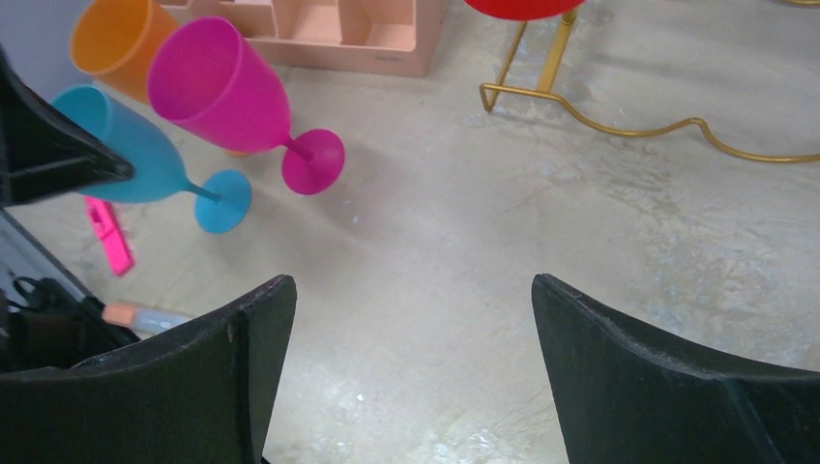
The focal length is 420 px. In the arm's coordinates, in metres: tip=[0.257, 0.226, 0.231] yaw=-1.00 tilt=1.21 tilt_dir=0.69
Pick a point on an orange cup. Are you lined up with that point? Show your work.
Orange cup: pixel (124, 28)
Spot straight below the gripper: (496, 331)
Error right in the picture: about -0.292 m
Error up in the picture: about 0.256 m
Picture right, in the arm's axes = (cos(yaw), sin(yaw)) = (cos(-1.00), sin(-1.00)) = (0.540, -0.841)
Picture up, in the arm's axes = (-sin(yaw), cos(yaw)) = (0.841, 0.540)
Move = error right * picture right + error up * picture up = -0.292 * (0.540, -0.841) + 0.256 * (0.841, 0.540) = (0.058, 0.384) m
New position = tip + move = (0.257, 0.226) + (0.058, 0.384) = (0.315, 0.610) m
Length of the move = sqrt(0.058^2 + 0.384^2) = 0.388 m
Lined up (within 0.02 m)? 0.388 >= 0.02, so no
